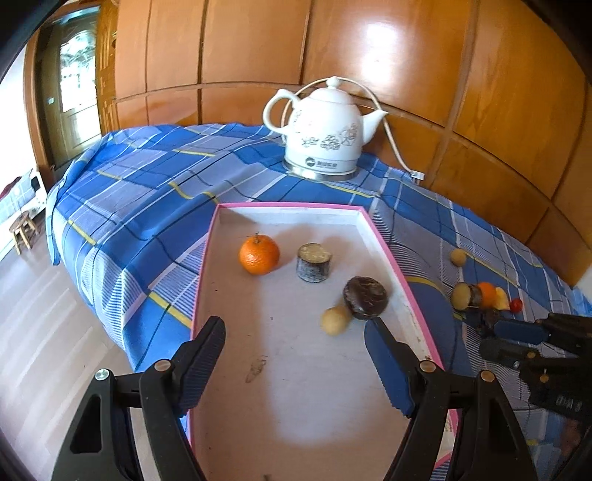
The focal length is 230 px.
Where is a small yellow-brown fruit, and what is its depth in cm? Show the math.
Pixel: (335, 320)
Opposite edges: (328, 308), (343, 332)
Apparent size = sqrt((343 - 328)^2 + (332 - 308)^2) = 28 px
Real size: about 2.4 cm
Depth = focal length * real size / apparent size = 230 * 2.4 / 28 = 19.7 cm
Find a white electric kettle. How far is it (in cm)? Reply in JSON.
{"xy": [325, 133], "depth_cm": 34.5}
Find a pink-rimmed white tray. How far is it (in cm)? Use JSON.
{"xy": [394, 298], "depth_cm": 21.4}
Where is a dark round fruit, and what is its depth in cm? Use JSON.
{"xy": [365, 297], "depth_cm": 19.2}
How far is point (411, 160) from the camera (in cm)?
48.0
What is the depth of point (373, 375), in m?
0.164
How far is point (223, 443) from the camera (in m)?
0.115
